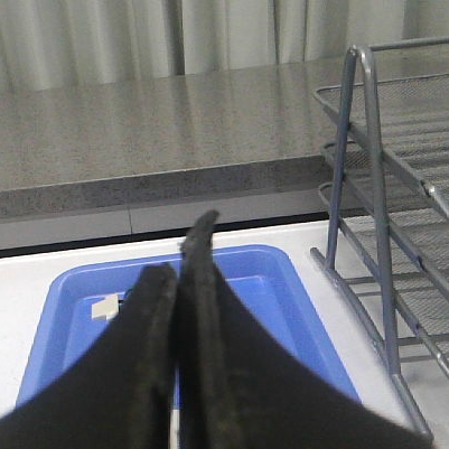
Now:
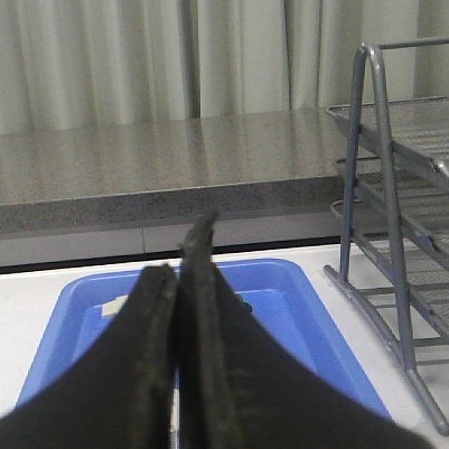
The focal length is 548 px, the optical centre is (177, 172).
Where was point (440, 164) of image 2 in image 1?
[431, 187]
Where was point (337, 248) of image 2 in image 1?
[323, 226]
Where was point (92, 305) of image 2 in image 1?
[82, 296]
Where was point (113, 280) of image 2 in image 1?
[103, 271]
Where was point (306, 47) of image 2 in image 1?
[293, 0]
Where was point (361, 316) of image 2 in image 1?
[345, 305]
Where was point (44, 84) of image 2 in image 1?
[21, 43]
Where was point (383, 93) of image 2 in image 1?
[375, 100]
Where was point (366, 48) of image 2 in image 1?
[357, 51]
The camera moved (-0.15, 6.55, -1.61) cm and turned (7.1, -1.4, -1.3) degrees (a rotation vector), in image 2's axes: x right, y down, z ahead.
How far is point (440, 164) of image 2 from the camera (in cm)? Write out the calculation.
Same point in image 1: (431, 187)
Lens distortion: small
Corrected for the turn = (431, 187) rotated by (-7.1, 1.4, 1.3) degrees = (449, 262)
Disparity in y = 262 - 164 = 98 px
Pixels from centre = 262 - 172 = 90 px
Depth = (focal length * move down - pixels from centre * move ahead) / disparity = (548 * 6.55 - 90 * (-1.61)) / 98 = (3589.4 - (-144.9)) / 98 = 3734.3 / 98 = 38.1 cm
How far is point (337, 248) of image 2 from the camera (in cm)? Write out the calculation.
Same point in image 1: (323, 226)
Lens distortion: small
Corrected for the turn = (323, 226) rotated by (-7.1, 1.4, 1.3) degrees = (339, 300)
Disparity in y = 300 - 248 = 52 px
Pixels from centre = 300 - 172 = 128 px
Depth = (focal length * move down - pixels from centre * move ahead) / disparity = (548 * 6.55 - 128 * (-1.61)) / 52 = (3589.4 - (-206.08)) / 52 = 3795.48 / 52 = 73.0 cm
